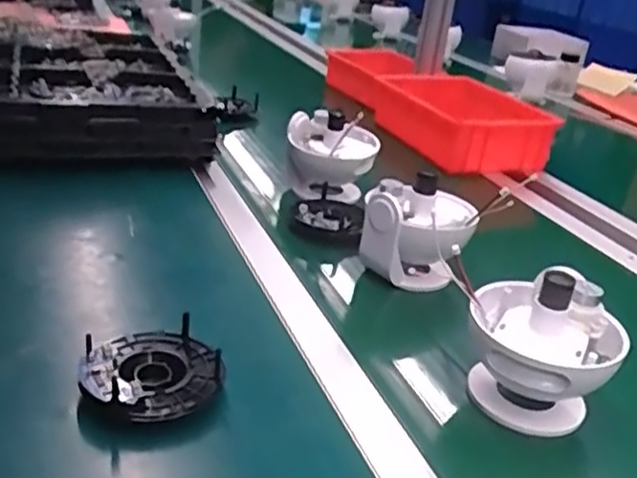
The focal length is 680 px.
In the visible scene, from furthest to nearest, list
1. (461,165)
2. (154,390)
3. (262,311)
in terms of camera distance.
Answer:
1. (461,165)
2. (262,311)
3. (154,390)

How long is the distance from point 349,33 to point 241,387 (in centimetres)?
192.6

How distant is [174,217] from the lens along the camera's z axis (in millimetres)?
750

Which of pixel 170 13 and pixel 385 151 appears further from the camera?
pixel 170 13

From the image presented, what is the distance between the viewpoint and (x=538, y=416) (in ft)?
1.749

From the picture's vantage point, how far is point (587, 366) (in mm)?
479

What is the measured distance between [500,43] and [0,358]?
5.697ft

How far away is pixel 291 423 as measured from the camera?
486 millimetres

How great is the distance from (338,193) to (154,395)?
1.528 feet

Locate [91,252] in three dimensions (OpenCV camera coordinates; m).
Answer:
(-0.224, 0.014, 0.669)

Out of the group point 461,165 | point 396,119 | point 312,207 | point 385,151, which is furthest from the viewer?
point 396,119

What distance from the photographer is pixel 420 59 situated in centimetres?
121.8

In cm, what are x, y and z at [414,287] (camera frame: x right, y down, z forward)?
(9.9, 5.0, 69.7)

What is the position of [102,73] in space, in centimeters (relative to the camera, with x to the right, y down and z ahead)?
(-34.0, -26.1, 106.7)

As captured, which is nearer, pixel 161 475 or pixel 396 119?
pixel 161 475

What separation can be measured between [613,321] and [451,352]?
218mm

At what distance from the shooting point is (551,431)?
52.5 cm

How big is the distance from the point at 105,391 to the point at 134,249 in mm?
260

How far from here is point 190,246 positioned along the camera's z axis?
2.339 feet

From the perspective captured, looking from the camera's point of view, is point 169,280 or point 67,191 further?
point 67,191

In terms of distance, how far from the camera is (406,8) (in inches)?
82.83

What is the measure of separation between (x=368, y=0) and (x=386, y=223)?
72.54 inches

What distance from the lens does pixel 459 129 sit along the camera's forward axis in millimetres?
982
